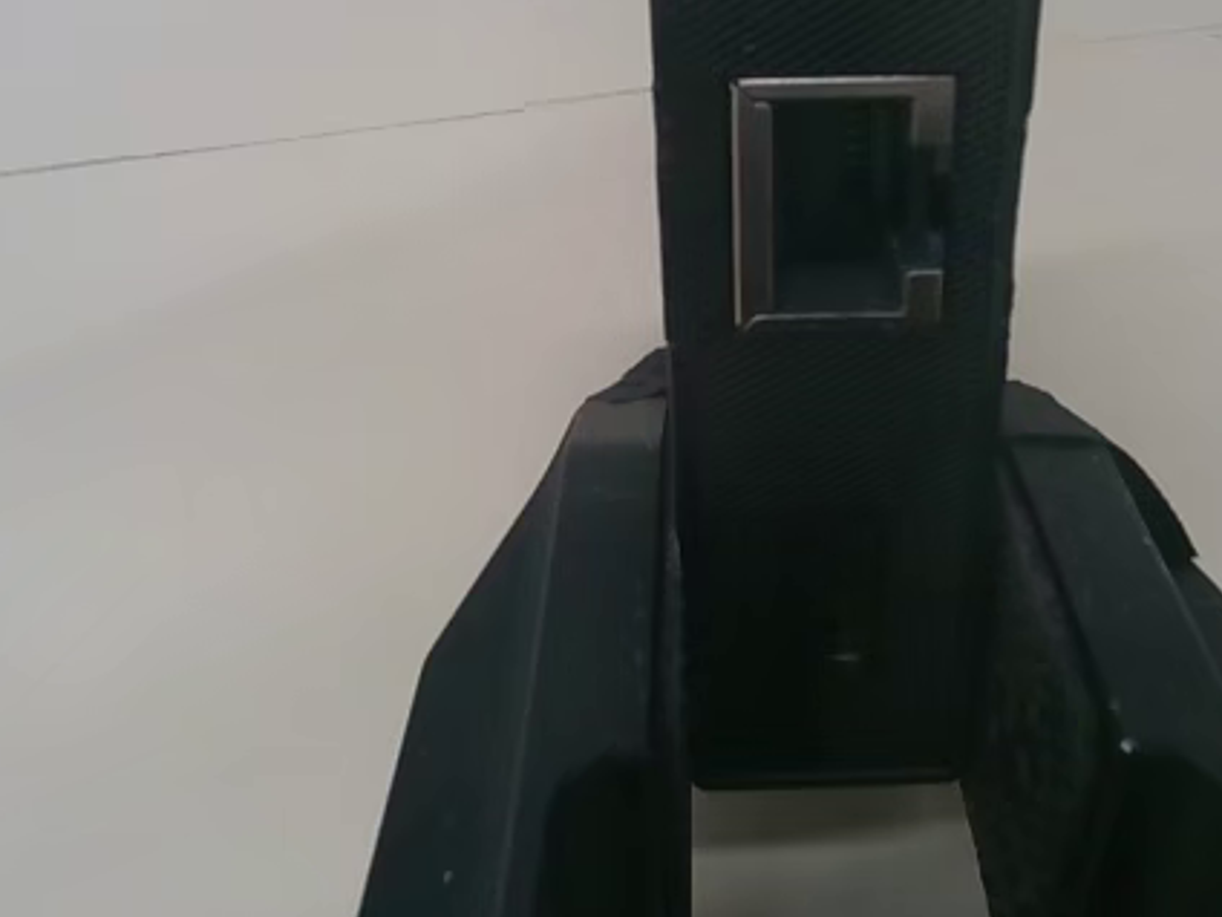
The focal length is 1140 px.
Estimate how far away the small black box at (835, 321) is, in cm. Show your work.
Physical span ≈ 2.1 cm
Opposite edges: (667, 321), (1007, 321)
Span in the image = 1007 − 667 = 340 px
Distance from the camera = focal length × physical span ÷ span in the image = 1140 × 2.1 ÷ 340 = 7.0 cm
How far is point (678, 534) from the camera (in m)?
0.075
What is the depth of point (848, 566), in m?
0.076
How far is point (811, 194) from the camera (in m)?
0.069
